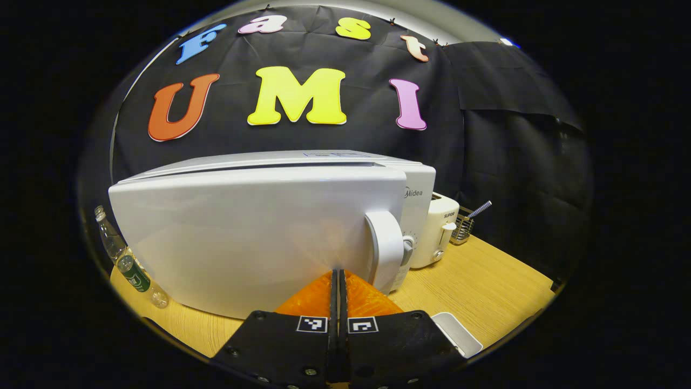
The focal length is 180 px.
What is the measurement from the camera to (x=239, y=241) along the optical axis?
10.6cm

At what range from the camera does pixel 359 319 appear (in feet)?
0.205

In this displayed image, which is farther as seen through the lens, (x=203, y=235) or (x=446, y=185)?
(x=446, y=185)

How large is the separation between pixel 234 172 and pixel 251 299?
0.136m

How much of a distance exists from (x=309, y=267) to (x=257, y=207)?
6.9 cm

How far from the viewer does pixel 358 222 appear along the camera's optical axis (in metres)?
0.130

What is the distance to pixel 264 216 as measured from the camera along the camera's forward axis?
0.107 meters

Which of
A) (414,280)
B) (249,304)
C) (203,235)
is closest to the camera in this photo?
(203,235)

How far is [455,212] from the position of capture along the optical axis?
0.270 m

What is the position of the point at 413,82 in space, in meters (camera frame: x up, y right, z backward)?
(0.600, 0.320, -0.573)

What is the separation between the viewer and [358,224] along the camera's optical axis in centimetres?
13.0

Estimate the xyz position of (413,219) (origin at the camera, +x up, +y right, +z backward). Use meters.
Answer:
(-0.027, 0.079, -0.182)

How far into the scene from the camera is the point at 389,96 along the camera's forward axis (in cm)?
56.3

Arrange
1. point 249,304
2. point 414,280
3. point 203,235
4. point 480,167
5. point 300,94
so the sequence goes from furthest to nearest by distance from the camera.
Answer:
point 480,167 → point 300,94 → point 414,280 → point 249,304 → point 203,235

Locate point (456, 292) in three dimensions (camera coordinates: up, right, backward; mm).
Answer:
(-201, 214, -226)

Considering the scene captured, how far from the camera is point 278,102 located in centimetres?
45.5

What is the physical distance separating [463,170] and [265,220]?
1.030 m

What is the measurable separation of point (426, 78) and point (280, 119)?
0.736 meters

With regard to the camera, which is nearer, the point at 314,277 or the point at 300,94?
the point at 314,277

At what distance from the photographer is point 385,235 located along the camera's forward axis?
4.64 inches

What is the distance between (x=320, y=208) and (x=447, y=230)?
0.805 ft

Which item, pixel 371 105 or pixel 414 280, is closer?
pixel 414 280

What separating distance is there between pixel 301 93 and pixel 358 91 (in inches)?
8.46
